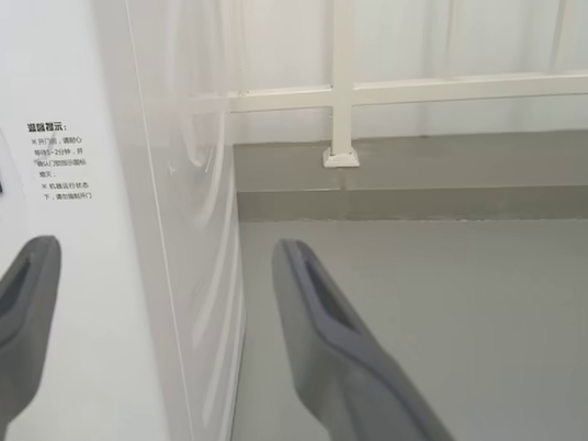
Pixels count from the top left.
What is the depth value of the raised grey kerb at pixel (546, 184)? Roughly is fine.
112 cm
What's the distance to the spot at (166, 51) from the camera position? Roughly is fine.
33 cm
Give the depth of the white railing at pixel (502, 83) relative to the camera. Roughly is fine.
120 cm
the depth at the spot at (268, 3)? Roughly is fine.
114 cm
